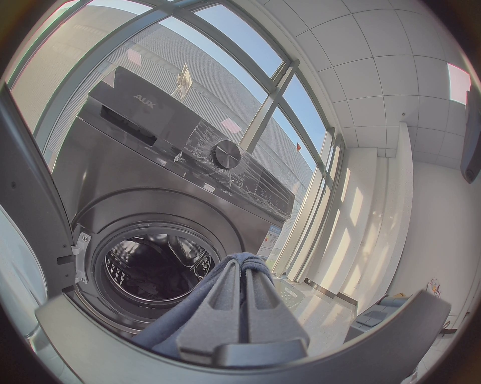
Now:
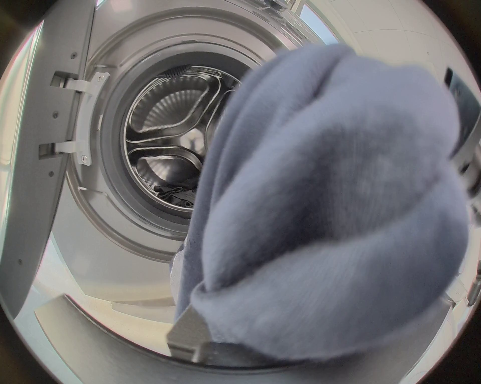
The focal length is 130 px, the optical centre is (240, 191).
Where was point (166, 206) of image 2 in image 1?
[134, 299]
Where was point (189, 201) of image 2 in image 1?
[151, 294]
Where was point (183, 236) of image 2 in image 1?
[147, 323]
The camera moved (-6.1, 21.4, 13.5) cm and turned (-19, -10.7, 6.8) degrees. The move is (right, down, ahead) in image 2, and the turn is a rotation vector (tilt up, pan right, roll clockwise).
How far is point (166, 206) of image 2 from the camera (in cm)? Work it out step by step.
Same point in image 1: (134, 299)
Lens distortion: too large to triangulate
Depth ≈ 23.9 cm
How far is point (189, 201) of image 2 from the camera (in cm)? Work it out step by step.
Same point in image 1: (151, 294)
Lens distortion: too large to triangulate
Depth ≈ 29.4 cm
